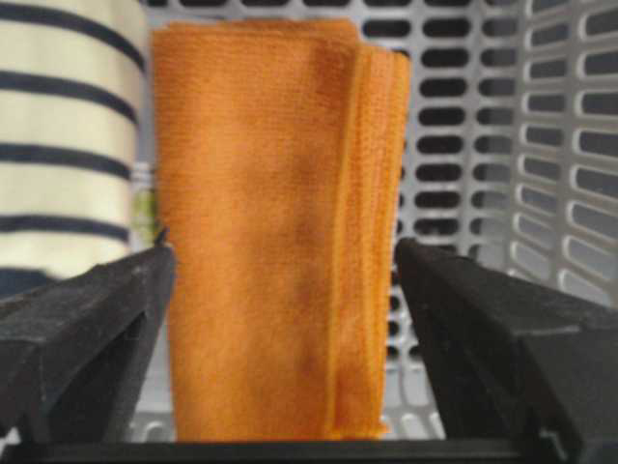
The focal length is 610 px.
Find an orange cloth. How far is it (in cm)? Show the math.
Location: (282, 113)
Endpoints: (170, 232), (391, 229)
Size in the image = √((391 − 170)² + (232 − 229)²) = 221 px
Real size ≈ 7.8 cm
Distance = focal length × real size ÷ size in the image = 610 × 7.8 ÷ 221 = 21.5 cm
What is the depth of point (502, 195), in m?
0.31
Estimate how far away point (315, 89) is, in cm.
19.9
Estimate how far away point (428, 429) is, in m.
0.33
